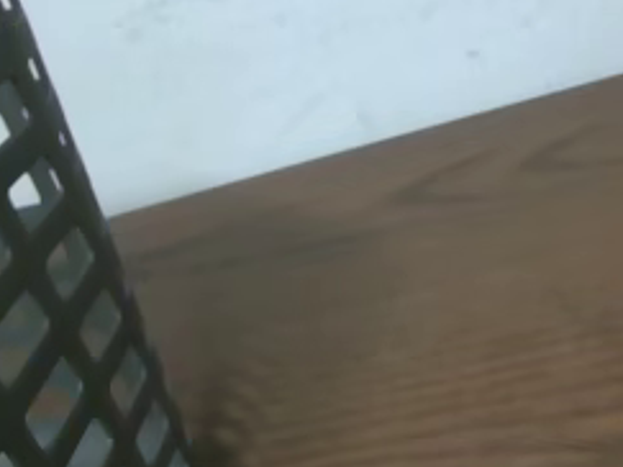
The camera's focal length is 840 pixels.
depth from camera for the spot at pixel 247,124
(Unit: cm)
62.5 cm
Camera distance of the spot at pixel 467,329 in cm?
39.0 cm
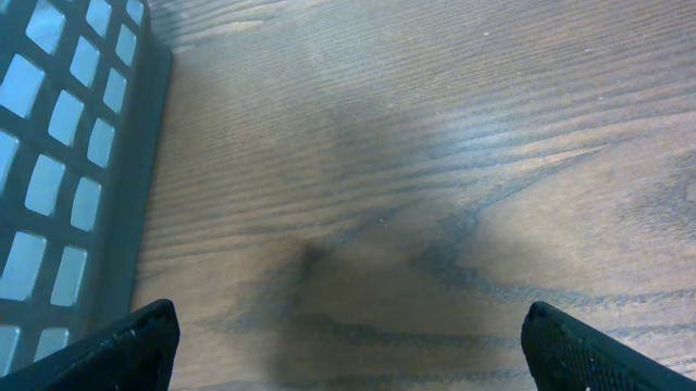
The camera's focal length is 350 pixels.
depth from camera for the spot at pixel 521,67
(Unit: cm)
21.0 cm
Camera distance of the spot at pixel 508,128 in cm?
19.7 cm
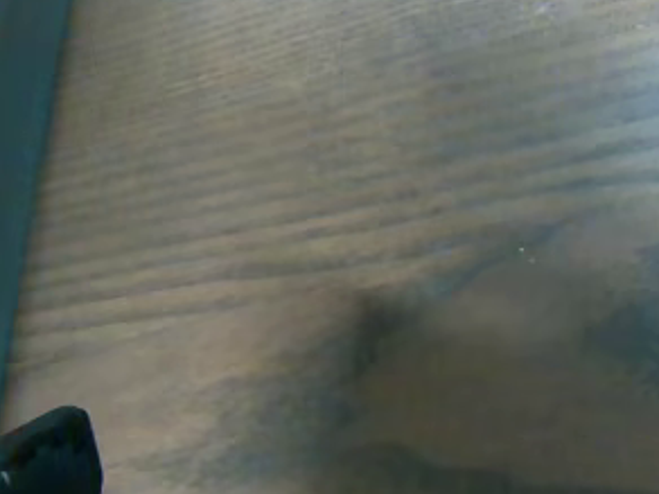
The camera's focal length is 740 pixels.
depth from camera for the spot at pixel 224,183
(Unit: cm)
22.8 cm
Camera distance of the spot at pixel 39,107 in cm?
25.7 cm
